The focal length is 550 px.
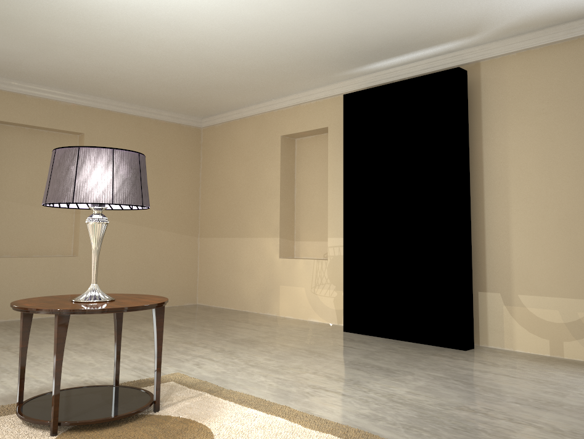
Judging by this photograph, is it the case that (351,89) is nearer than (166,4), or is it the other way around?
(166,4)

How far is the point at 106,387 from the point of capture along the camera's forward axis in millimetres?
2784

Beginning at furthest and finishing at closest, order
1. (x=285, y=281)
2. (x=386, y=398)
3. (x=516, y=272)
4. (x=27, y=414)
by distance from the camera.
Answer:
(x=285, y=281) > (x=516, y=272) > (x=386, y=398) > (x=27, y=414)

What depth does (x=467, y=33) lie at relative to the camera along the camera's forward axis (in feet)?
13.2

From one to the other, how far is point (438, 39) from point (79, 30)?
2760 millimetres

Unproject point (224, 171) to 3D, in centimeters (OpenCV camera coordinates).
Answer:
(-82, -59, 666)

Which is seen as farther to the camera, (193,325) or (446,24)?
(193,325)

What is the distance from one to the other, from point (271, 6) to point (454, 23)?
134 centimetres

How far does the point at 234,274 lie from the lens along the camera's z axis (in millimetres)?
6449

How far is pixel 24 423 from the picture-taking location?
7.76 ft

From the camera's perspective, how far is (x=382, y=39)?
4178mm

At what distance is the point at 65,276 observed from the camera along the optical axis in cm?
580

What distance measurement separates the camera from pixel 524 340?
4.02m

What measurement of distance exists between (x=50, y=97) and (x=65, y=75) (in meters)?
0.57

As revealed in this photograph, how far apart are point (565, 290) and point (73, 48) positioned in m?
4.24

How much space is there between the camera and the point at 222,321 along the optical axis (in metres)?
5.47

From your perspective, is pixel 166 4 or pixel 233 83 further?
pixel 233 83

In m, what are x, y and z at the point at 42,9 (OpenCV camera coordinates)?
(-1.73, -1.45, 3.72)

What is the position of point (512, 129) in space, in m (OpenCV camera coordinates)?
(1.68, -0.68, 4.11)

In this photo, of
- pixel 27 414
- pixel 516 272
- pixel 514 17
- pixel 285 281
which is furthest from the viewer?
pixel 285 281

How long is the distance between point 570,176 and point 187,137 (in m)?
4.55

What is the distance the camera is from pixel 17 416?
2.35 meters

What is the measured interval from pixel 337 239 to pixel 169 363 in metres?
2.26
